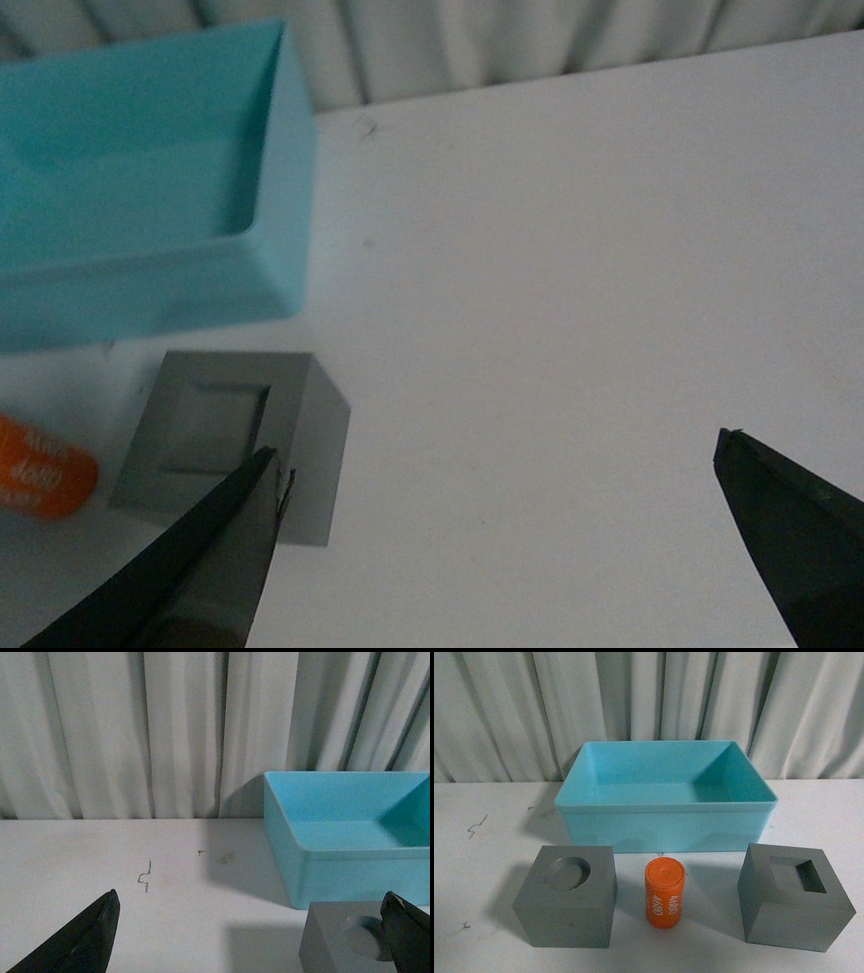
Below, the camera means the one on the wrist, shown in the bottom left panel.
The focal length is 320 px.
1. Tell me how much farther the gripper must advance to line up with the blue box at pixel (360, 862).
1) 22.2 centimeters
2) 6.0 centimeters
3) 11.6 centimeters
1
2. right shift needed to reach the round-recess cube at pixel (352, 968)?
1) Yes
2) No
1
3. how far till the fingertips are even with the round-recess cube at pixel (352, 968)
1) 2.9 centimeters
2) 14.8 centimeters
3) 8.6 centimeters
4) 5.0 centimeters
3
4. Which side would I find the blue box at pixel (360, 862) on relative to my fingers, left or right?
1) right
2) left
1
